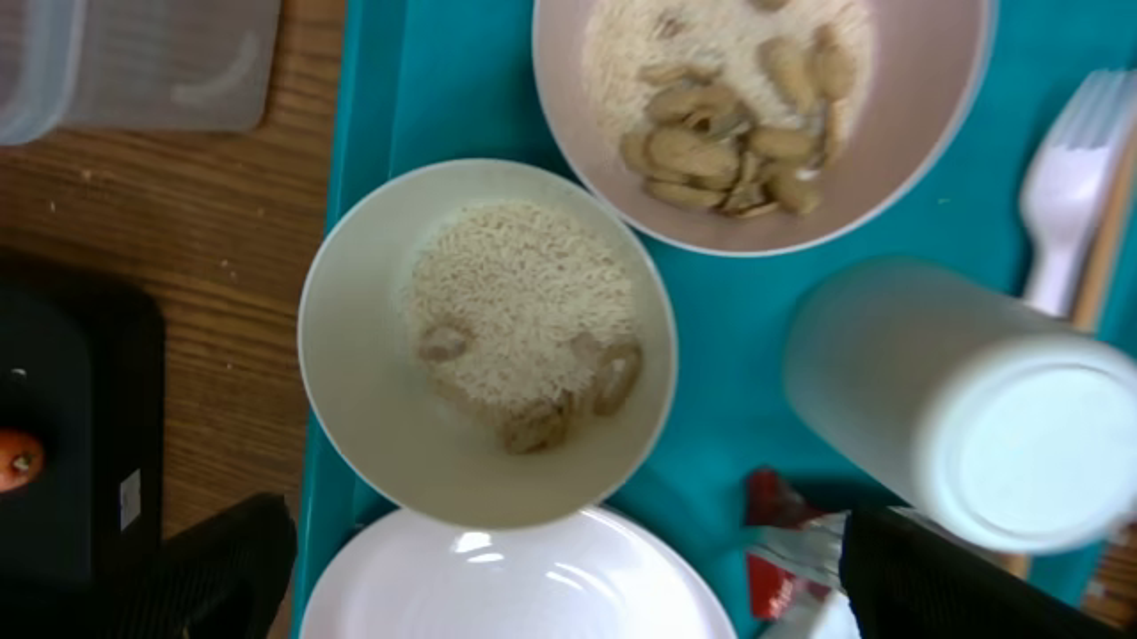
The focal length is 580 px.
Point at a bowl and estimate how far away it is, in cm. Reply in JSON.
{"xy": [429, 458], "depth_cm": 21.0}
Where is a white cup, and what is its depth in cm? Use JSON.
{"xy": [962, 393], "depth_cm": 13.6}
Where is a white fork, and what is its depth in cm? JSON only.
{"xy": [1072, 174], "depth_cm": 19.3}
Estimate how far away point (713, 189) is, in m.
0.192
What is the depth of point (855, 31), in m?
0.181
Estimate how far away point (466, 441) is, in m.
0.223
